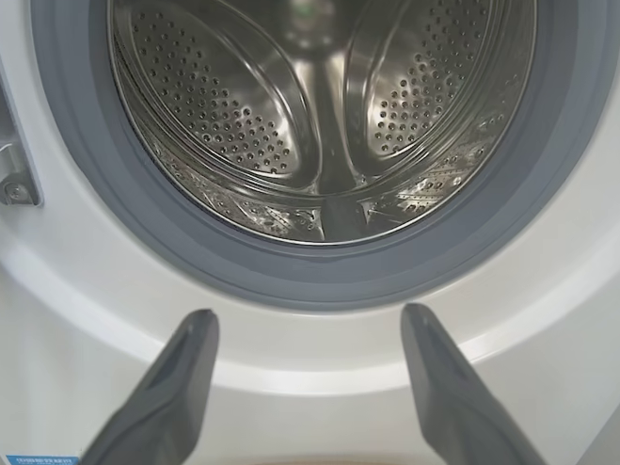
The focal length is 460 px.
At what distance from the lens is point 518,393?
1.333 ft

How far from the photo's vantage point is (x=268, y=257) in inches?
15.00

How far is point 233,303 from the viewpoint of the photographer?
0.362m

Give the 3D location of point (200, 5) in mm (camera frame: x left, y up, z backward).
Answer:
(134, 279, -568)

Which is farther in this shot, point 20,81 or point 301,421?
point 301,421

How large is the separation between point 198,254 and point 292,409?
0.166 meters

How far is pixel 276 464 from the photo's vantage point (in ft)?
1.375

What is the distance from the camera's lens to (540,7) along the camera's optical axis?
0.285m

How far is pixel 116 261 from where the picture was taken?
1.085ft

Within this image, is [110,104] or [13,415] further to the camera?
[13,415]

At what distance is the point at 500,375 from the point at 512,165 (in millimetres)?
181

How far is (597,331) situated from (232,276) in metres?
0.299

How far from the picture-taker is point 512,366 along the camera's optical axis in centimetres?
38.5

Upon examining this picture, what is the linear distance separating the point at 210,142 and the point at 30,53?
422 mm

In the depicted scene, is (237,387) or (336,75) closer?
(237,387)

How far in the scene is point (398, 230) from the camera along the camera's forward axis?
40.6 centimetres

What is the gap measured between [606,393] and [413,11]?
0.489 m

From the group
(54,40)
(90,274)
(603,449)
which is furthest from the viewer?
(603,449)

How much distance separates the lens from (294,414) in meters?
0.404

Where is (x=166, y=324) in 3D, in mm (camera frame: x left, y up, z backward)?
(113, -73, -366)

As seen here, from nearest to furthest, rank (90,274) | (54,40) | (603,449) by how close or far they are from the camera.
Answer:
1. (54,40)
2. (90,274)
3. (603,449)

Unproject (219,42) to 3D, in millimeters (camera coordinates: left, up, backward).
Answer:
(118, 247, -605)

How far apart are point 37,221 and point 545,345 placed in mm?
394
